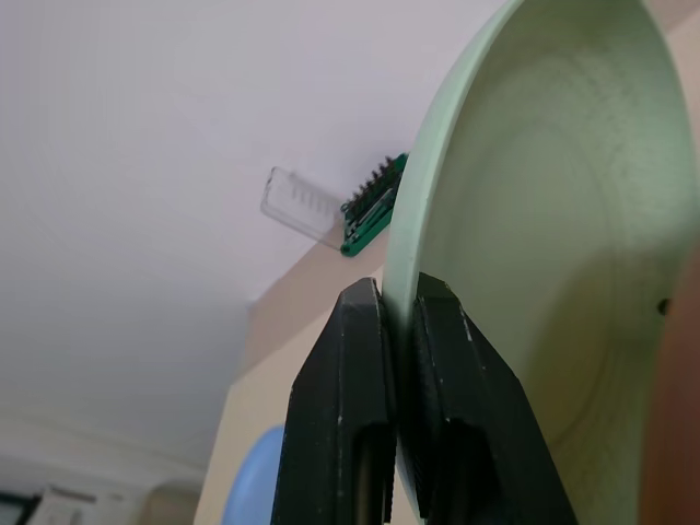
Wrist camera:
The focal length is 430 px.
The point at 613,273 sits 179 mm from the camera.
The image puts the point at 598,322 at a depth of 169 mm.
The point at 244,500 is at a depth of 565 mm.
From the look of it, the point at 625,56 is 151 mm from the camera.
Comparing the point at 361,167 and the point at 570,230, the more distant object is the point at 361,167.
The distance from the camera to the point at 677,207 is 182 mm.
